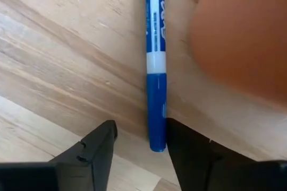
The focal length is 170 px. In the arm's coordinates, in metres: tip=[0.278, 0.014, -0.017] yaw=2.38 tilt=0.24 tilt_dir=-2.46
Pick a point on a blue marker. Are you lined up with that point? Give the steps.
Blue marker: pixel (156, 79)
Where the gripper would land: (141, 123)
Error right in the picture ≈ 0.006 m
Error up in the picture ≈ 0.029 m
Picture right, in the arm's axes = (cos(yaw), sin(yaw)) = (cos(2.38), sin(2.38)) = (-0.724, 0.690)
Picture up, in the arm's axes = (-sin(yaw), cos(yaw)) = (-0.690, -0.724)
Move = error right × picture right + error up × picture up = 0.006 × (-0.724, 0.690) + 0.029 × (-0.690, -0.724) = (-0.024, -0.017) m
Goal = tip + move = (0.278, 0.014) + (-0.024, -0.017) = (0.254, -0.003) m
Distance to move = √((-0.024)² + (-0.017)²) = 0.029 m
Lined up (within 0.02 m)? 0.029 ≥ 0.02, so no
